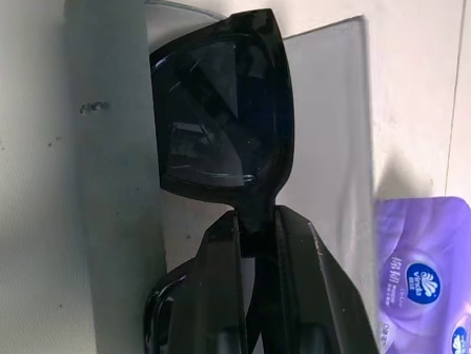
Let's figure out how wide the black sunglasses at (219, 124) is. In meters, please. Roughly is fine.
About 0.04 meters

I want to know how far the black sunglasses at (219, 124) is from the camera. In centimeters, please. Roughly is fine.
About 13 centimeters

